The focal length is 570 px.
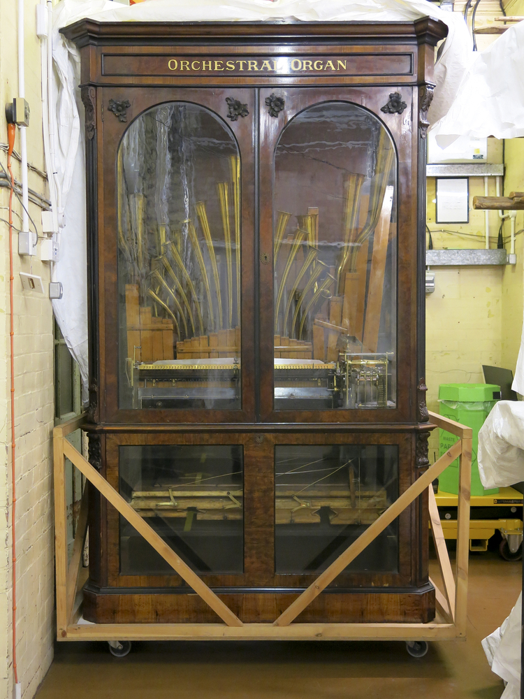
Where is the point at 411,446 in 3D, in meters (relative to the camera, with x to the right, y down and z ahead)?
(0.62, 0.40, 2.36)

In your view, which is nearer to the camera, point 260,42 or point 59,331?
point 260,42

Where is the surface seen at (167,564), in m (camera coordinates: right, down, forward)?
(-0.40, 0.91, 2.40)

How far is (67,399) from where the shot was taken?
9.51 feet

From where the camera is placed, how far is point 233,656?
2402 mm

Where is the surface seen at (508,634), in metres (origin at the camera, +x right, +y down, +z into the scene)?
(0.91, 1.04, 2.07)

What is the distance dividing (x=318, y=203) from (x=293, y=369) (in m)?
0.72

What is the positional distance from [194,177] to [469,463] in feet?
5.36

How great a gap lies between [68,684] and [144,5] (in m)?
2.73

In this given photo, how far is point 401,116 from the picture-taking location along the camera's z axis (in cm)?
234

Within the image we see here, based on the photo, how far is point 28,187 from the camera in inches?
84.4

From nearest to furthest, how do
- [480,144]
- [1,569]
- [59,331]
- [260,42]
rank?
[1,569], [260,42], [59,331], [480,144]

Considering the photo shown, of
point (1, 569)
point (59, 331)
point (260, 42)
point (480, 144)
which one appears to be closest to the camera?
point (1, 569)

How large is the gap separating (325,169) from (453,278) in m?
1.84

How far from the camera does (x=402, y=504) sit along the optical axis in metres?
2.20

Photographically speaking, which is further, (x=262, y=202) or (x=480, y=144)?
(x=480, y=144)

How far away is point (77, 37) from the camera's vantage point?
2.30 metres

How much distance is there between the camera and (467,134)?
2.54 m

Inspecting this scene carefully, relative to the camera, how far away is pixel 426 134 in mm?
2340

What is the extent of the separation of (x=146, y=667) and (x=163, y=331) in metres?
1.39

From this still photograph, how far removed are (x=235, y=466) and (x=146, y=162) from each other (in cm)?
134

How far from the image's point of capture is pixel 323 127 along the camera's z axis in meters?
2.38
